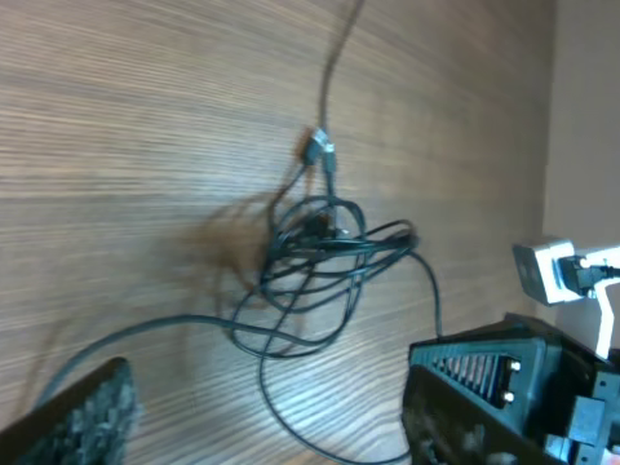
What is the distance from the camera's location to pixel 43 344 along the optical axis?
20.2 cm

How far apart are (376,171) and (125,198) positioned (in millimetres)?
250

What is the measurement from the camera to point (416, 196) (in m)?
0.47

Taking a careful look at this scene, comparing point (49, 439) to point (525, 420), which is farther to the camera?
point (525, 420)

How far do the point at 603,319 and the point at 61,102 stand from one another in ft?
1.08

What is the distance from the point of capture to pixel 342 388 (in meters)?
0.40

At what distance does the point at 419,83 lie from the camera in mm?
459

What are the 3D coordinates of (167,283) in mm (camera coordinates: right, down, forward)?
(-88, 31, 252)

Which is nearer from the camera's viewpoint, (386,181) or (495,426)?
(495,426)

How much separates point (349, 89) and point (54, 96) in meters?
0.24

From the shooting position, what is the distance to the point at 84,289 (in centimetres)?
21.6

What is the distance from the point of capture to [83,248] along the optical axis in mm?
214

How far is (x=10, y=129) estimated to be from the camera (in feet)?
0.61

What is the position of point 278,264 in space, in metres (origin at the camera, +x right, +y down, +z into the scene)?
(-0.025, 0.024, 0.320)

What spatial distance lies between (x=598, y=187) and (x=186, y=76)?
2.626ft

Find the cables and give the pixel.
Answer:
[311, 262]

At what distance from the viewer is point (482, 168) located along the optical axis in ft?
1.97

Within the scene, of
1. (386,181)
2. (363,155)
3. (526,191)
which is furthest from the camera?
(526,191)
